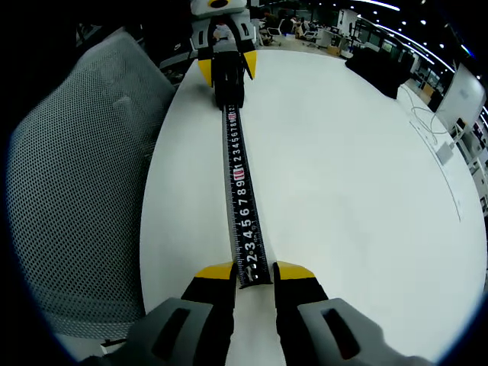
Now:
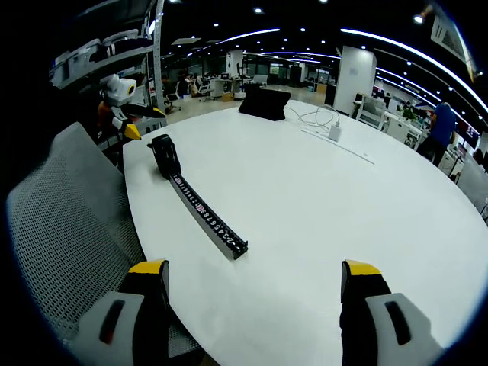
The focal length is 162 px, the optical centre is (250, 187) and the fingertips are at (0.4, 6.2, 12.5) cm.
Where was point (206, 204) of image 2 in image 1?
[248, 171]
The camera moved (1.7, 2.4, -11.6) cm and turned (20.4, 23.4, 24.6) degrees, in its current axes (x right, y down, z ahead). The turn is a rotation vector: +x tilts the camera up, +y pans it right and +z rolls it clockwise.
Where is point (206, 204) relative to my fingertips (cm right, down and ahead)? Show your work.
Same point in image 1: (248, 171)
Lens distortion: small
With the camera's turn undone = (248, 171) rotated by (-20.4, -23.4, -24.6) degrees = (184, 248)
Shift in y = 248 - 204 = 44 px
Pixels from centre = 248 - 187 = 61 px
Depth = (focal length · move down - pixels from centre · move ahead) / shift = (162 · 2.4 - 61 · (-11.6)) / 44 = (388.8 - (-707.6)) / 44 = 1096.4 / 44 = 24.9 cm
Right of the camera ≈ -7.0 cm
Down from the camera ≈ 2.7 cm
Offset = (right, down, depth) - fingertips = (-7.0, 2.7, 24.9) - (0.4, 6.2, 12.5) = (-7.4, -3.5, 12.4) cm
Between the fingers? no
